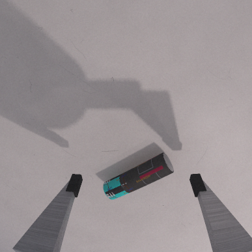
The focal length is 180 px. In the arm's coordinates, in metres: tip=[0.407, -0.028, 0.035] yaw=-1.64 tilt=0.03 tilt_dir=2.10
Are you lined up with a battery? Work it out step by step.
Battery: at (138, 176)
Spot straight below the gripper: (136, 158)
Gap right in the image ≈ 0.002 m
Gap up in the image ≈ -0.007 m
Image right, in the arm's axes = (cos(yaw), sin(yaw)) = (cos(-1.64), sin(-1.64)) = (-0.069, -0.998)
Image up, in the arm's axes = (-sin(yaw), cos(yaw)) = (0.998, -0.069)
Move = gap right × image right + gap up × image up = 0.002 × (-0.069, -0.998) + (-0.007) × (0.998, -0.069) = (-0.007, -0.002) m
Target = tip + move = (0.407, -0.028) + (-0.007, -0.002) = (0.400, -0.030) m
Distance to move = √((-0.007)² + (-0.002)²) = 0.007 m
Lined up (within 0.02 m)? 0.007 < 0.02, so yes
